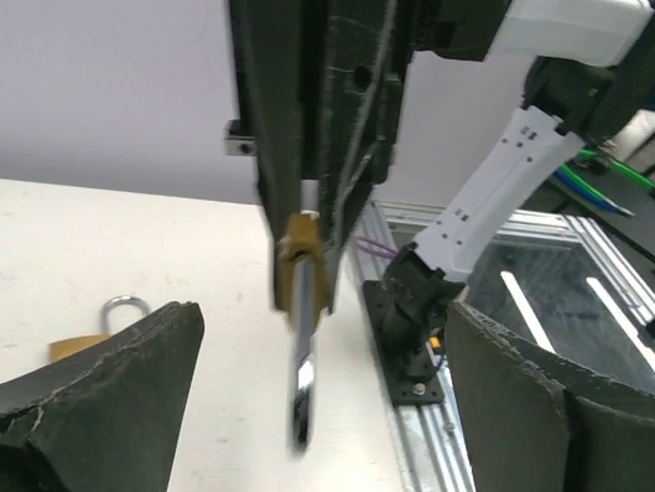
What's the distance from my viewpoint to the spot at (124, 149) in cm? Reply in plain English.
The spot at (124, 149) sits 74.5 cm from the camera.
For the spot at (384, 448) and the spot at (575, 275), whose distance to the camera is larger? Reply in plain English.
Given the spot at (384, 448) and the spot at (575, 275), the farther one from the lens is the spot at (575, 275).
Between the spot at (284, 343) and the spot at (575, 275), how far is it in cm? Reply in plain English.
Measured in 3D, the distance from the spot at (575, 275) to the spot at (284, 343) is 58.9 cm.
